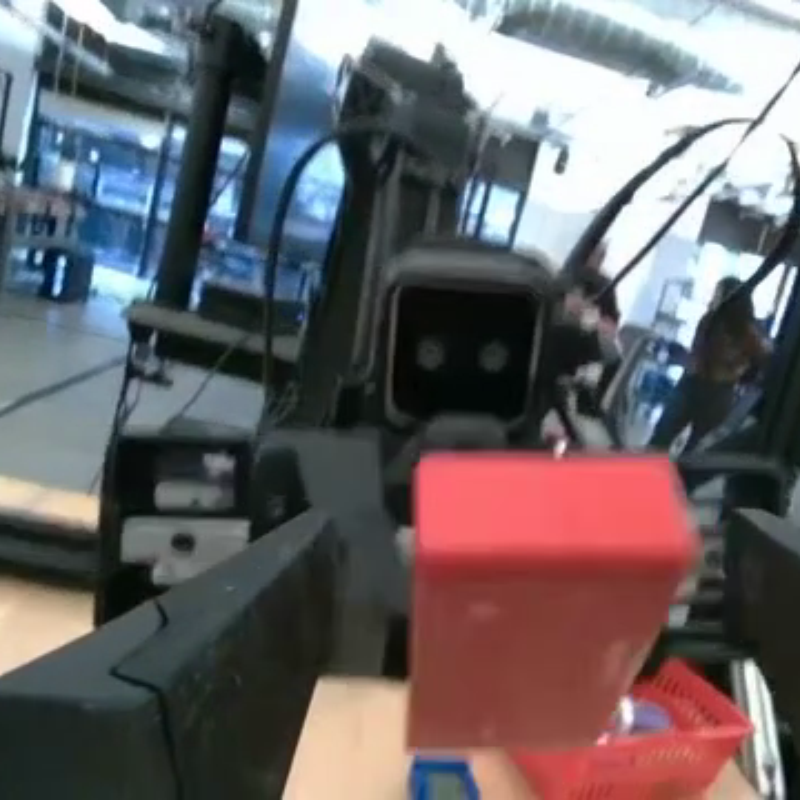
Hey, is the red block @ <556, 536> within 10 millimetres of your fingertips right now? No.
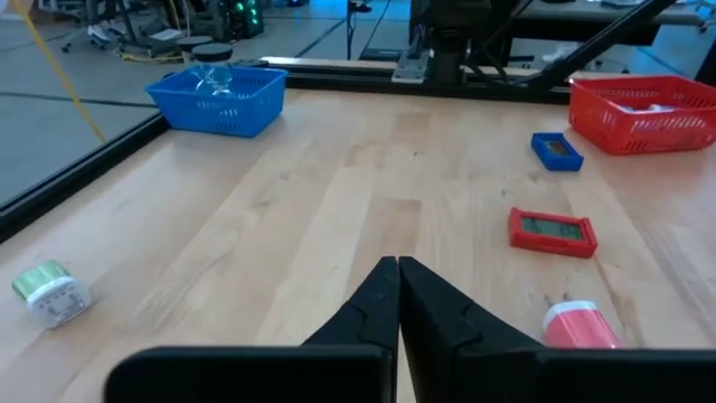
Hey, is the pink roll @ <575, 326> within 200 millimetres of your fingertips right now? Yes.
